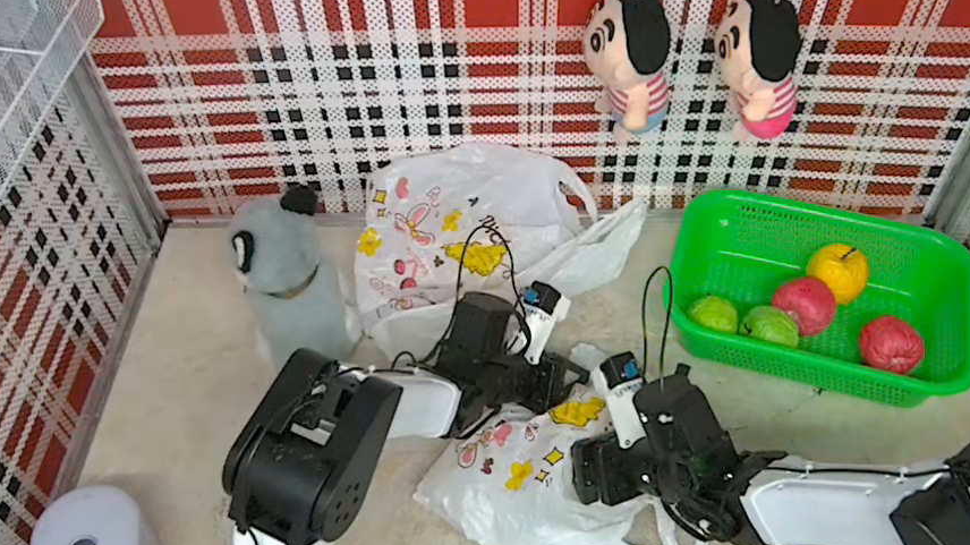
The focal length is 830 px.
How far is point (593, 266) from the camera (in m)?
1.071
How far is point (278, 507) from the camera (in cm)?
60.0
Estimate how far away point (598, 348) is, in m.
1.078
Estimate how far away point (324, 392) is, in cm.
66.4
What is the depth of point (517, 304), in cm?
95.8
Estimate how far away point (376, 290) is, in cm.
112.9
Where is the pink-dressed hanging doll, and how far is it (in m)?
(758, 42), 0.940 m
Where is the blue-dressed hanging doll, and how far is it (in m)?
(628, 34), 0.925 m
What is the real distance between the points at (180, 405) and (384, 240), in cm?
33.8
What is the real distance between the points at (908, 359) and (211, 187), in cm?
99.3
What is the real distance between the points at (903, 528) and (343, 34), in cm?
84.9
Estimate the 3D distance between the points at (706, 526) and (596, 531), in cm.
15.9
